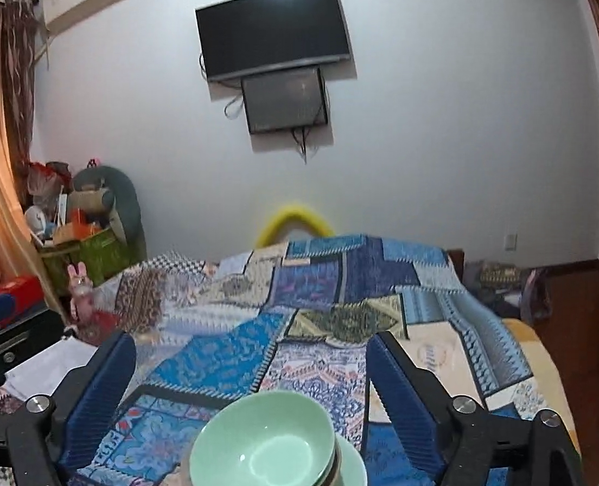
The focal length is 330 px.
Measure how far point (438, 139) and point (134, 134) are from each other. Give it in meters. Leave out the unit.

1.67

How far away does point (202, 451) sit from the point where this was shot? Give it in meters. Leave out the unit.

0.28

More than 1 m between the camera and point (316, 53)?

yep

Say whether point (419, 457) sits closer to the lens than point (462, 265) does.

yep

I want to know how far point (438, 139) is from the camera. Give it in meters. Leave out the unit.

1.57

